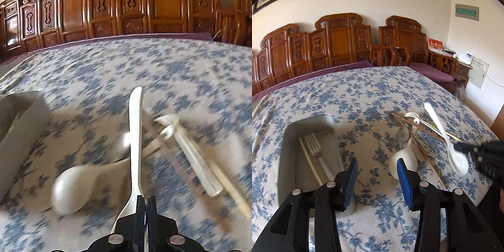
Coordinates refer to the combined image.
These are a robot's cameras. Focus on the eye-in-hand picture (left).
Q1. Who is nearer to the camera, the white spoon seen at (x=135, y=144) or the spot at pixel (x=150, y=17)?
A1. the white spoon seen at (x=135, y=144)

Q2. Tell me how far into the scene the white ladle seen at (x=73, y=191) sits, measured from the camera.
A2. around 17.7 cm

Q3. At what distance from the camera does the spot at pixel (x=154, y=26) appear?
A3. around 118.0 cm

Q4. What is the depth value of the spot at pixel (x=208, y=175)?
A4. around 19.0 cm

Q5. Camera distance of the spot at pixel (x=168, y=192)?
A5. around 18.7 cm

